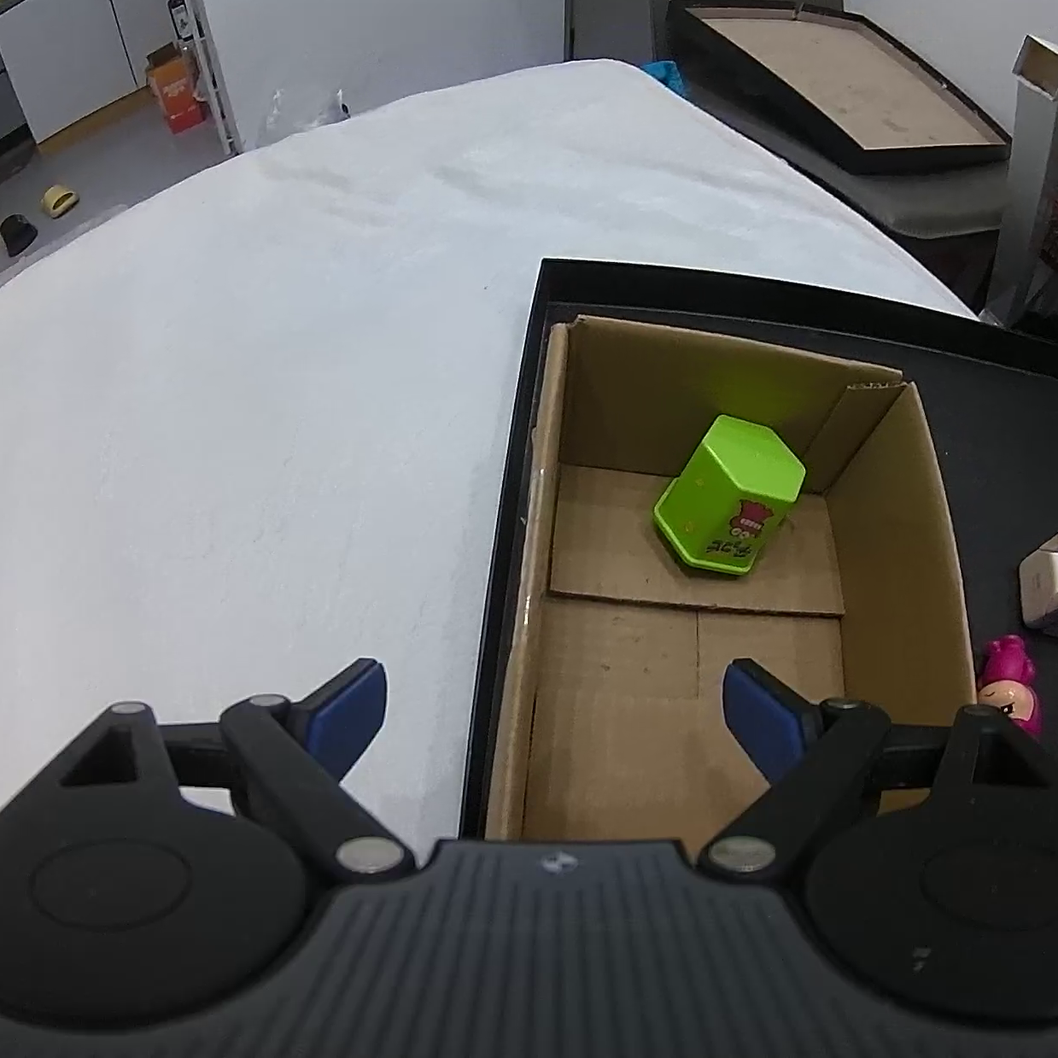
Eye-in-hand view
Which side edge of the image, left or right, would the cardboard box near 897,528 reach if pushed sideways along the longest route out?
left
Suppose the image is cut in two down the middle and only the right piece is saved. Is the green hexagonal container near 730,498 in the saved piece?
yes
